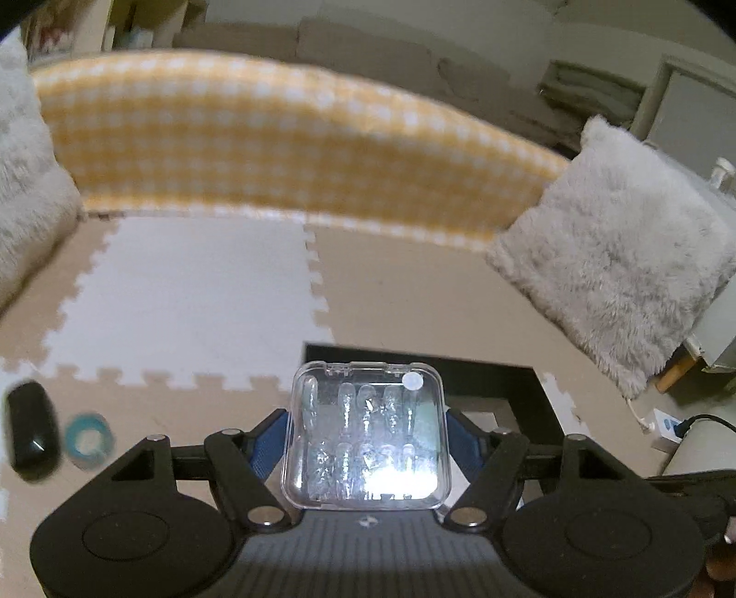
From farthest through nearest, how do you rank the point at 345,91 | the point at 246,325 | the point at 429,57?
the point at 429,57 → the point at 345,91 → the point at 246,325

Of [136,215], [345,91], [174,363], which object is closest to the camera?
[174,363]

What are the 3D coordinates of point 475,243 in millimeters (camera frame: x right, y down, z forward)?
(194, -164, 574)

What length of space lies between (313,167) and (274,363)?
0.278 meters

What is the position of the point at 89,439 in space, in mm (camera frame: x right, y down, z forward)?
(-205, 77, 182)

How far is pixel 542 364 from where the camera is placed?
40.1 centimetres

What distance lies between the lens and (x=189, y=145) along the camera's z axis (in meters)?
0.347

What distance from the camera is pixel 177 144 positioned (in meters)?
0.341

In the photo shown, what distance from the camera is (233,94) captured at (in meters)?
0.306

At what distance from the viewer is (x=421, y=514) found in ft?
0.203

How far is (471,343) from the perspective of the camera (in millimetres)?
388

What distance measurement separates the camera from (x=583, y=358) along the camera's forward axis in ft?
1.461

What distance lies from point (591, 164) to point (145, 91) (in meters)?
0.647

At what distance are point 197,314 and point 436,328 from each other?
259mm

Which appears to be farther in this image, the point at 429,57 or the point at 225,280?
the point at 429,57

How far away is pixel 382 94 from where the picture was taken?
365 millimetres

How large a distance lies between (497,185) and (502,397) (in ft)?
1.165

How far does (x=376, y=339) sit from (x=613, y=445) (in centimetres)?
32.6

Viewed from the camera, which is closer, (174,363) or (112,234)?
(174,363)

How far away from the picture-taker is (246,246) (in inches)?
15.98

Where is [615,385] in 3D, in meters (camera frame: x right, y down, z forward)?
(0.384, 0.077, 0.424)

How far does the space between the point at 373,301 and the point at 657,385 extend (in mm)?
575
